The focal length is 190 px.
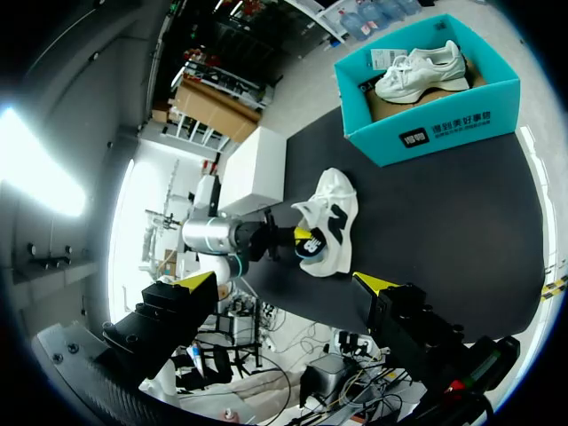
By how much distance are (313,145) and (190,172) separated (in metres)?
4.689

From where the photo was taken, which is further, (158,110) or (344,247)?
(158,110)

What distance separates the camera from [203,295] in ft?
0.293

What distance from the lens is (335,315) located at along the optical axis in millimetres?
430

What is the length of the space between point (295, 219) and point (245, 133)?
3310 mm

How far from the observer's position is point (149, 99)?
3152 millimetres

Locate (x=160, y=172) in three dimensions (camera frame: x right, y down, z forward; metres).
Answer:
(-3.180, -0.926, 3.994)

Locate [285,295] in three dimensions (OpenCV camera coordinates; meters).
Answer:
(0.003, 0.302, 0.601)

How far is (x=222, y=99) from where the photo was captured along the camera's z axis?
2.884 meters

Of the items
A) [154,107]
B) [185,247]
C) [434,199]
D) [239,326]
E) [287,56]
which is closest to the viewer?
[434,199]

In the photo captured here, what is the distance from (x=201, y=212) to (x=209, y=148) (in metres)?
3.323

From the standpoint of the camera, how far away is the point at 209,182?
1817 mm

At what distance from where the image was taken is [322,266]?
398 mm

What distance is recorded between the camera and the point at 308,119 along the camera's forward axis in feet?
6.673

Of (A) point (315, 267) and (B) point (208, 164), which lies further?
(B) point (208, 164)

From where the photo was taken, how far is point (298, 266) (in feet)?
1.921

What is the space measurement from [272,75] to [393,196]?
427.4cm

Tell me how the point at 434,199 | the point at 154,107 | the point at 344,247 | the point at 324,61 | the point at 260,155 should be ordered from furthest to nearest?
the point at 154,107 → the point at 324,61 → the point at 260,155 → the point at 344,247 → the point at 434,199

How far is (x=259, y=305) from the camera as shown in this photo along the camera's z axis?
1938 mm

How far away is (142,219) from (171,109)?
266.6 centimetres

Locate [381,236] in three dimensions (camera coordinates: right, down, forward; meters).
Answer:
(0.223, 0.064, 0.390)

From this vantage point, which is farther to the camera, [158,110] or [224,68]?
[158,110]

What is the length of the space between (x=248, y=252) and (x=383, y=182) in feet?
1.182
